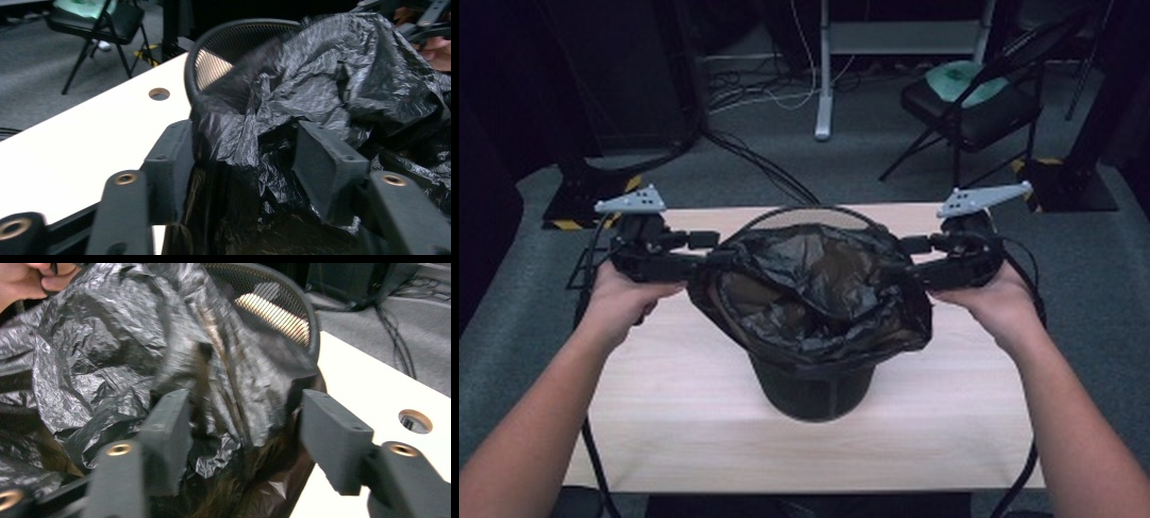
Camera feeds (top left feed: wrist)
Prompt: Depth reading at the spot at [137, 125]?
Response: approximately 462 millimetres

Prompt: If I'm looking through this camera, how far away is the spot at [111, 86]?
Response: approximately 1478 millimetres

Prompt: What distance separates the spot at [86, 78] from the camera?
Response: approximately 1486 millimetres

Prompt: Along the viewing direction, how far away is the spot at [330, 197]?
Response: approximately 74 millimetres

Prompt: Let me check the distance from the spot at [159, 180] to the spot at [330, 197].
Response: approximately 55 millimetres

